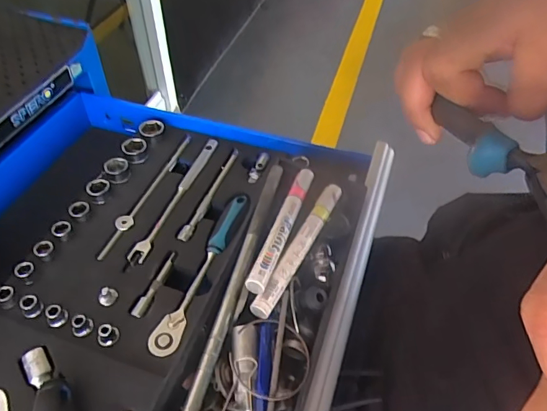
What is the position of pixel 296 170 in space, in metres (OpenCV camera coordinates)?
(0.022, -0.034, 0.444)

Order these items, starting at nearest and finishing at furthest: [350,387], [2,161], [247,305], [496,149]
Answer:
[496,149] < [247,305] < [350,387] < [2,161]

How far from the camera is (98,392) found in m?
0.351

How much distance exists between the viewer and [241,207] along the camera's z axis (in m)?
0.482

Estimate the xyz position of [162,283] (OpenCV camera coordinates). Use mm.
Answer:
(-102, 72, 425)

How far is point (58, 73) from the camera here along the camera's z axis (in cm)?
52.6

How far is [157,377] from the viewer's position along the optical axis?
1.182ft

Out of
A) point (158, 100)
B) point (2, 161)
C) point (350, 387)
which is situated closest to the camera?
point (350, 387)

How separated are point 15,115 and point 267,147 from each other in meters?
0.273

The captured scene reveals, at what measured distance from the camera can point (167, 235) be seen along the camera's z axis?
459 millimetres

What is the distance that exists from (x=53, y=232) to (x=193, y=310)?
0.167m

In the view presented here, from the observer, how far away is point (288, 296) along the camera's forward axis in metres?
0.355

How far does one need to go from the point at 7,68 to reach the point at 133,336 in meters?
0.335

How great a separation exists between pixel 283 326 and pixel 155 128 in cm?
33.2

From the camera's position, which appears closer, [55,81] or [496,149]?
[496,149]

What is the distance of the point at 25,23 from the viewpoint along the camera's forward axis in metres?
0.575

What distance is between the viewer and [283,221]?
1.257 feet

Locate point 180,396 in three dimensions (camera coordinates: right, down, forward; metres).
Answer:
(-0.064, 0.131, 0.318)

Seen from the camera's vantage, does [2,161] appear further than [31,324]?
Yes

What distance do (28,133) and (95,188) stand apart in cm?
10.6

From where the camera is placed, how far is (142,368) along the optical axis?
1.201ft

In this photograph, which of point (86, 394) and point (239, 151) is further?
point (239, 151)
